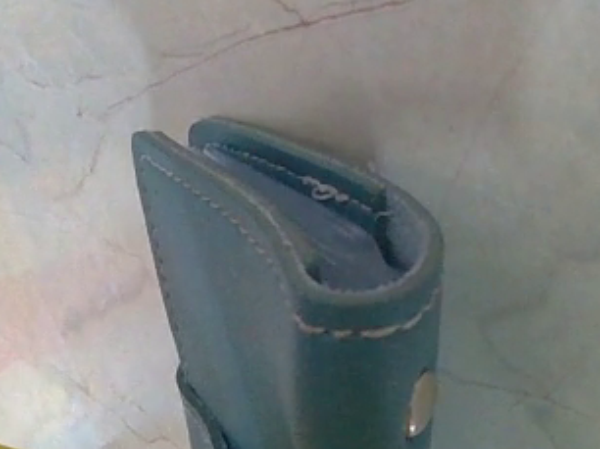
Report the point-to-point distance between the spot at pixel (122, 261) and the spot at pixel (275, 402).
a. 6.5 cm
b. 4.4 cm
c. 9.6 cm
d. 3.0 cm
c
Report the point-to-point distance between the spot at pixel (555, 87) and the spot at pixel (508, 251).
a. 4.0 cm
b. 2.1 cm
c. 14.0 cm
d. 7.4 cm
b
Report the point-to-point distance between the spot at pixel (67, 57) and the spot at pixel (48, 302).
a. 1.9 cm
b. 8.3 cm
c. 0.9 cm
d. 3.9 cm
b
